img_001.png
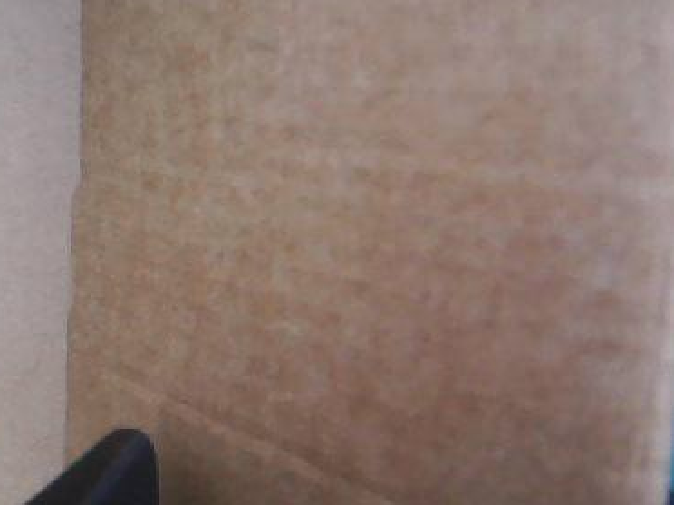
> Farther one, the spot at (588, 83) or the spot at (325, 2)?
the spot at (325, 2)
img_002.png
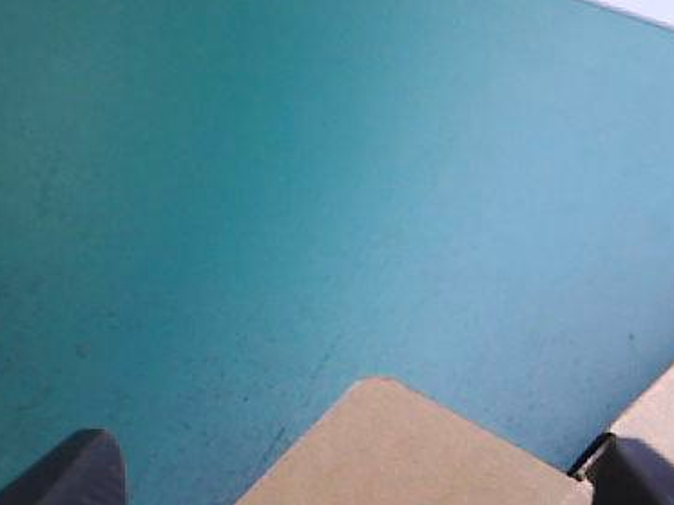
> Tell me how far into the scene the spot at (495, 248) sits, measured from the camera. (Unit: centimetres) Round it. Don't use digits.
fifty-two centimetres
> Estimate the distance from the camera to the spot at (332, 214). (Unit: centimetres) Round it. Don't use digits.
fifty-three centimetres
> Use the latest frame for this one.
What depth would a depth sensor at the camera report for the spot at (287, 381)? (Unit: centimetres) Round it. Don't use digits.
forty-nine centimetres
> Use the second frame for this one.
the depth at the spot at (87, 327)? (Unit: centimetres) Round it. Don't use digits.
fifty centimetres
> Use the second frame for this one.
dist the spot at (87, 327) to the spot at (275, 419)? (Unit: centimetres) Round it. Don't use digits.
twelve centimetres
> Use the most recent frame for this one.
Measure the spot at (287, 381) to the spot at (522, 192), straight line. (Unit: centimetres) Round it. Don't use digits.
eighteen centimetres
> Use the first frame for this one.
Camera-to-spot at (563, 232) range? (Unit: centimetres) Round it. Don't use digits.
nine centimetres
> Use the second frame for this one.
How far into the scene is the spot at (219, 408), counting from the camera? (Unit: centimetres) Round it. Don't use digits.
forty-eight centimetres
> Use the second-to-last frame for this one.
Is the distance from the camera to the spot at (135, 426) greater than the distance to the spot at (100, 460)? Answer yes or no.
yes
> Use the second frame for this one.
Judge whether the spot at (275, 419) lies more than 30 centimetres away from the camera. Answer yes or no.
yes
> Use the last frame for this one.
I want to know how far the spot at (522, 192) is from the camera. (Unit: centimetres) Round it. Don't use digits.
fifty-four centimetres
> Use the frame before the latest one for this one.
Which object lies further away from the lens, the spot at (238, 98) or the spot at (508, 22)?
the spot at (238, 98)
